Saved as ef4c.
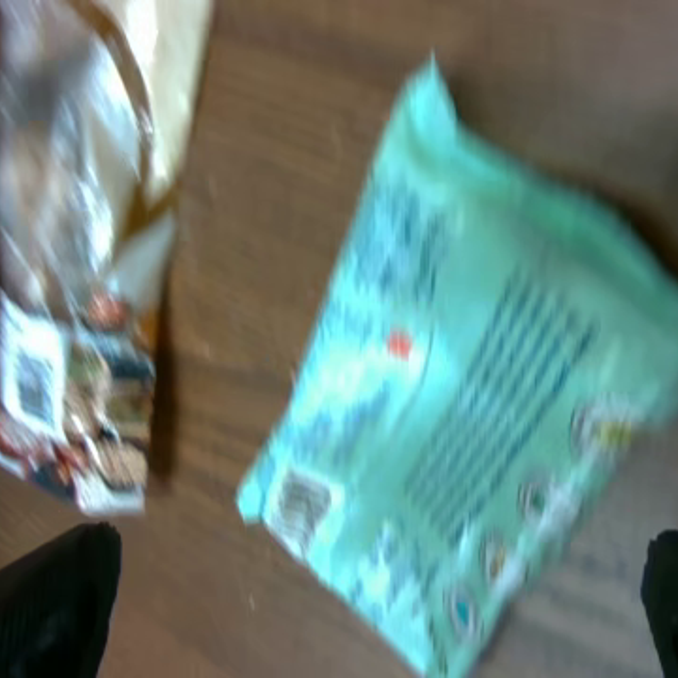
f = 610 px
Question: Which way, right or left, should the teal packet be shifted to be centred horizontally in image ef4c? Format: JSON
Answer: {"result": "left"}

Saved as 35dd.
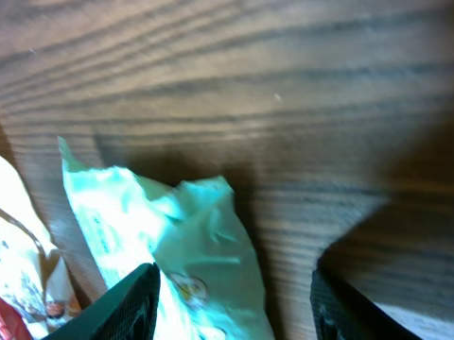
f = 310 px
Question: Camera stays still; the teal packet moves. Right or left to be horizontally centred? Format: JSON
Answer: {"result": "right"}

